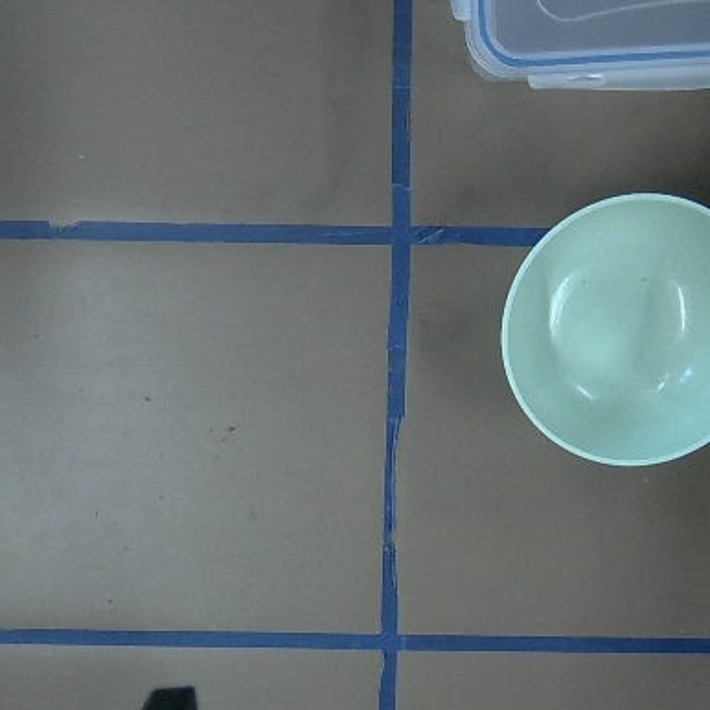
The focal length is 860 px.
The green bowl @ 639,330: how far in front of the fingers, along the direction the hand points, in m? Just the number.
0.321
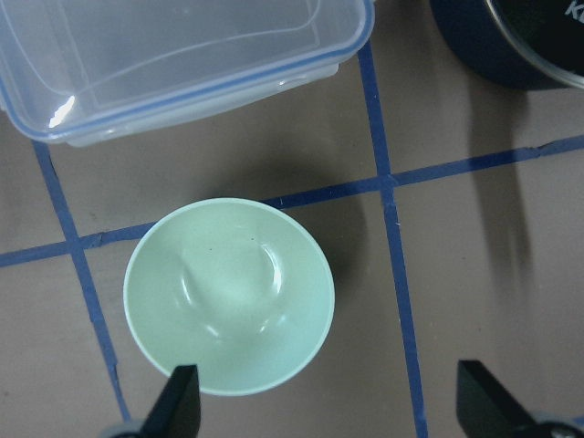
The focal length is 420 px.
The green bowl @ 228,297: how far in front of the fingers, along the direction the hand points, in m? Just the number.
0.167
